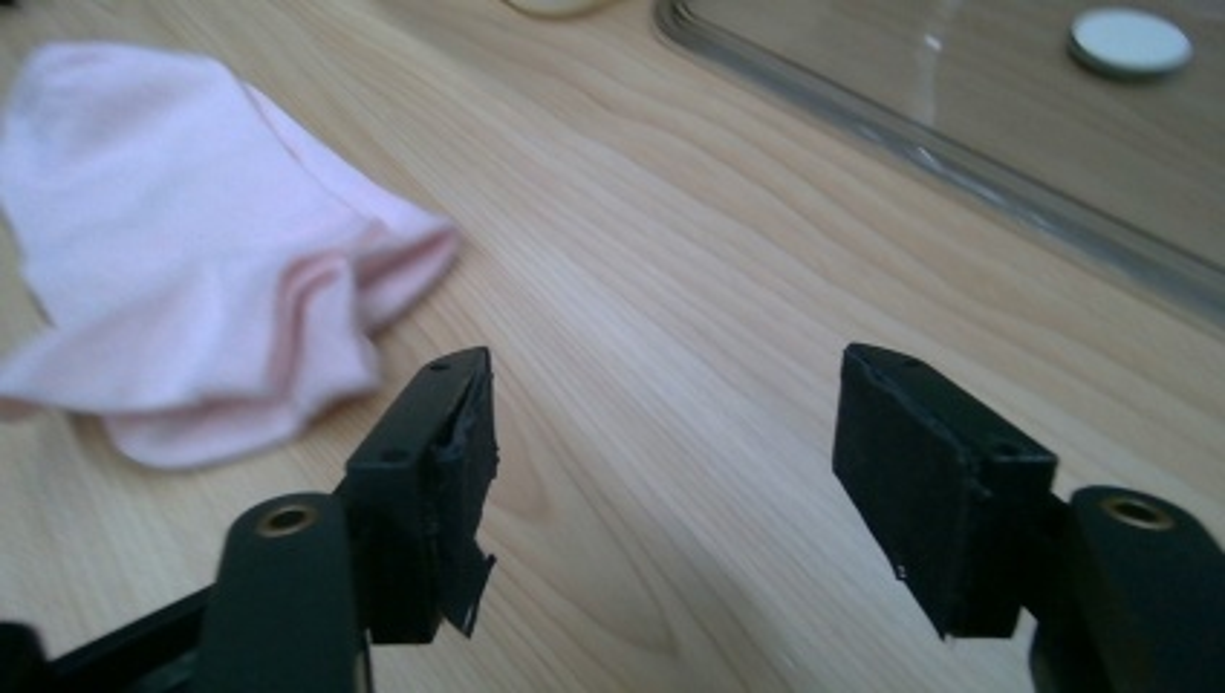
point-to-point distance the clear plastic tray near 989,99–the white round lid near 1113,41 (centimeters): 5.4
